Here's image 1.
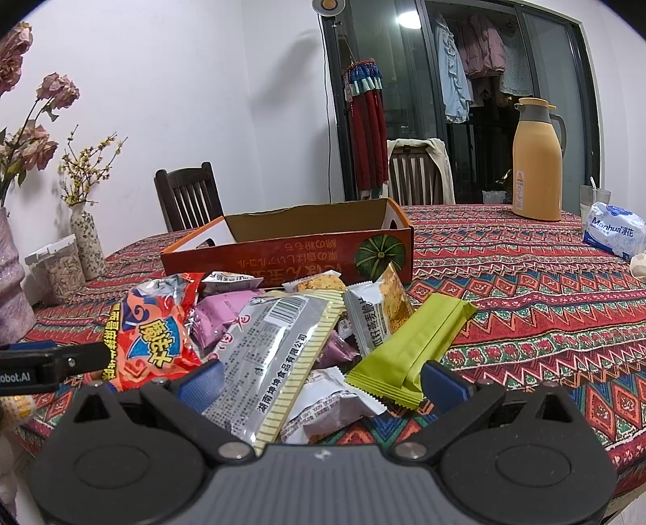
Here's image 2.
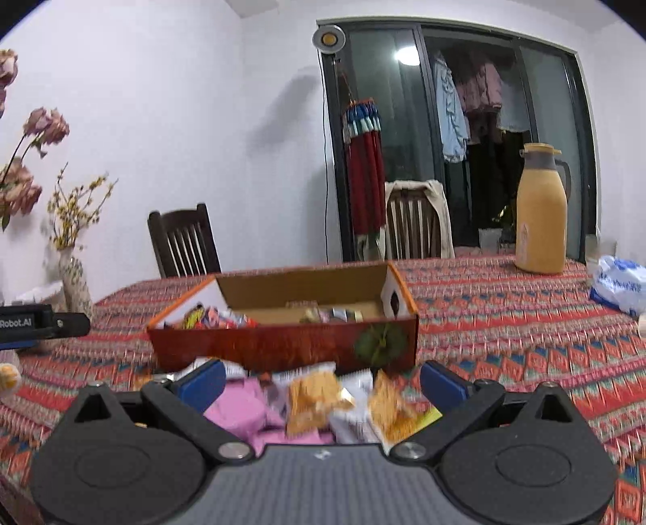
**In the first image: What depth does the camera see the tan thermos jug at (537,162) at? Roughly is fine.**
Around 21 inches

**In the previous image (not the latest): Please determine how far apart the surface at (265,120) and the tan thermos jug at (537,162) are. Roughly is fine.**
Around 71 inches

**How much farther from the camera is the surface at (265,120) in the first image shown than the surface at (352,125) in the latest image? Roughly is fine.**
14 inches

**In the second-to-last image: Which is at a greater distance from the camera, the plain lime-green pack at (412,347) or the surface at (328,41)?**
The surface at (328,41)

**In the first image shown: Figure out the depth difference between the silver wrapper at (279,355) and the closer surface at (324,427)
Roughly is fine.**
Around 1 inch

